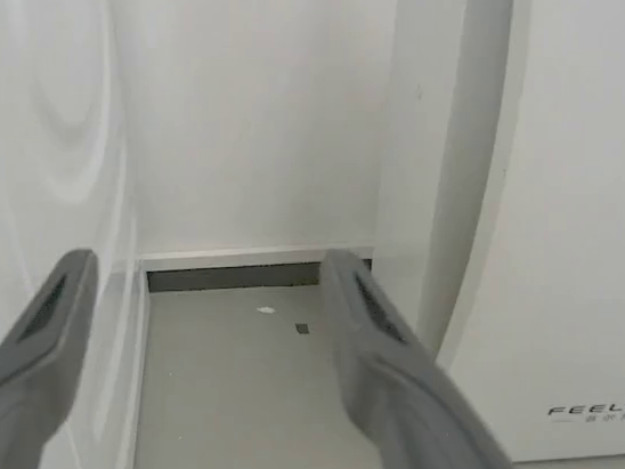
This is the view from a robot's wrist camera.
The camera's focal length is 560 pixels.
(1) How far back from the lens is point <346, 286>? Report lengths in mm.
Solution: Approximately 104 mm.
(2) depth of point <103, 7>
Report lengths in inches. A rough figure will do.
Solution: It's 22 in away.
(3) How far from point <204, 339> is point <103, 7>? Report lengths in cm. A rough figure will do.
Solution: They're about 46 cm apart.
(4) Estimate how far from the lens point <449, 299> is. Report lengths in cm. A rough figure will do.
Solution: Approximately 54 cm.
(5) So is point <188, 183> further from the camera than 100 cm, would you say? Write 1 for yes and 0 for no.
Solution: 0
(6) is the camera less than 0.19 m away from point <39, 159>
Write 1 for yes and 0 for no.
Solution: 0
